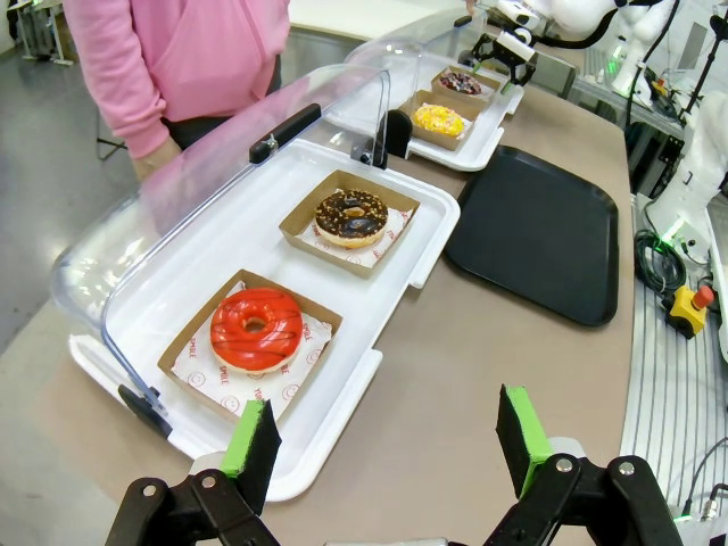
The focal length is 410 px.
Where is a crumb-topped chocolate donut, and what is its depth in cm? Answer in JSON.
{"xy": [349, 216], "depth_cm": 52.5}
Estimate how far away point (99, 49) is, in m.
0.450
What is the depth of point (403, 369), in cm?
42.8
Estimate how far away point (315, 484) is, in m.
0.346
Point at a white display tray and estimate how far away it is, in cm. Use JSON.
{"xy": [233, 236], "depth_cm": 52.2}
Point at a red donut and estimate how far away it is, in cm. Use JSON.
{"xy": [256, 329], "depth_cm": 40.6}
